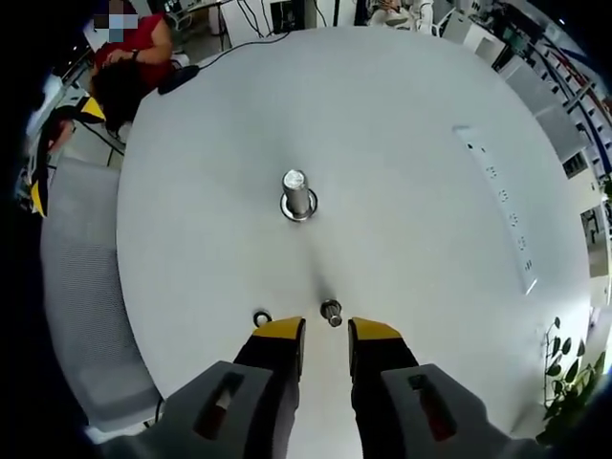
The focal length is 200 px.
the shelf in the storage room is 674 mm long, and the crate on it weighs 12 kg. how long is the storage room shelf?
674 mm long

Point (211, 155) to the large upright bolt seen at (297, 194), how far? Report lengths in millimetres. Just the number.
163

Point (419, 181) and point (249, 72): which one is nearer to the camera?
point (419, 181)

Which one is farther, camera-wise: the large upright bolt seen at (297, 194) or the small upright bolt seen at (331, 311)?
small upright bolt

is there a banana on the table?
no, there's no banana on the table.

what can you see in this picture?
a white table with two metal bolts, a small ring, a white power strip and a gripper, plus a grey chair, a leafy plant and a person in red around it.

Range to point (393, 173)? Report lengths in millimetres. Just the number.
220

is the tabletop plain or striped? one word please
plain

